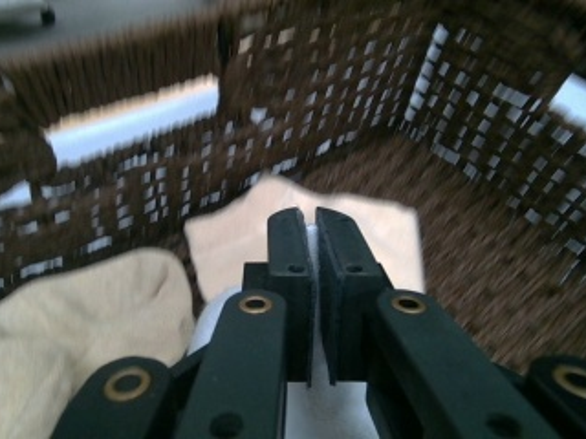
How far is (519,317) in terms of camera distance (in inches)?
8.20

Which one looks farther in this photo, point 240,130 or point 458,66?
point 458,66

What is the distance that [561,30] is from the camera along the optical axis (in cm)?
19.6

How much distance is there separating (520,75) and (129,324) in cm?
23.2

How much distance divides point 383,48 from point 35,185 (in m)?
0.193

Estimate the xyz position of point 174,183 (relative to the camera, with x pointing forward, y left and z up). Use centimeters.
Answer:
(19.7, 6.0, 1.8)

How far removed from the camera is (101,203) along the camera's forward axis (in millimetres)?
176

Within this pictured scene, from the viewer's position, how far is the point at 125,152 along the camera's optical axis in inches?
6.65

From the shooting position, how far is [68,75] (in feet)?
0.445

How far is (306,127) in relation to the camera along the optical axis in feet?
0.762

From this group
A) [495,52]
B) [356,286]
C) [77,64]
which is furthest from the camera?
[495,52]

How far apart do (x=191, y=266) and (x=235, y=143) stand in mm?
67

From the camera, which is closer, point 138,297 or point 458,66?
point 138,297

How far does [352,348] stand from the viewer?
8.3 centimetres

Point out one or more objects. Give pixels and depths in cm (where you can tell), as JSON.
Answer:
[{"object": "white cloth", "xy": [310, 406]}, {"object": "pale beige cloth", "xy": [244, 235], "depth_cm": 21.0}]

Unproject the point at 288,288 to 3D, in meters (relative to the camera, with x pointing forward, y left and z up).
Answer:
(0.081, 0.001, -0.014)

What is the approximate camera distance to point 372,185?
25.6 centimetres

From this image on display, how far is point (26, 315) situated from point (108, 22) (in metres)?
1.745
